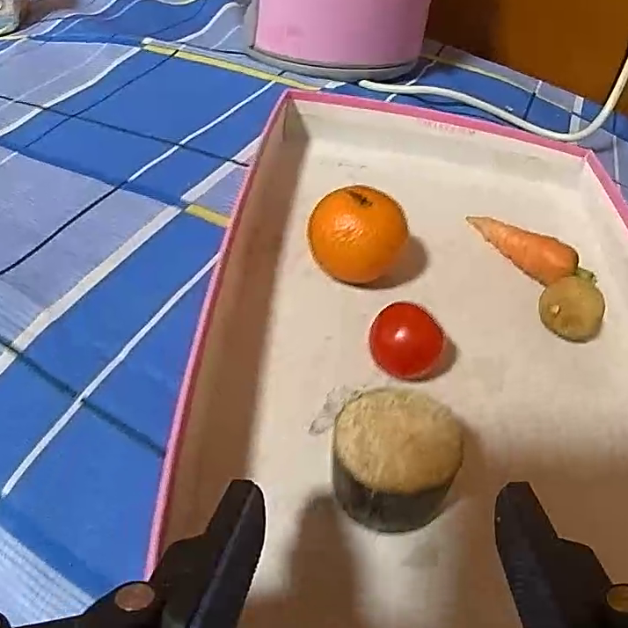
- Which way should the wrist camera pan, right or left, to bring the carrot to the middle of the image?
[A] left
[B] right
- [B] right
- Looking at a transparency of this image from its reverse side, is the small greenish fruit near (571, 308) to the right or left?
[A] right
[B] left
- [B] left
- Suppose the red tomato near (405, 339) gets towed away from the carrot. Which side of the red tomato near (405, 339) is at the back, right or left?
[A] left
[B] right
- [B] right
- Which way, right or left, should the view swing so the shot moves off the red tomato near (405, 339) and onto the small greenish fruit near (571, 308)?
[A] left
[B] right
- [B] right
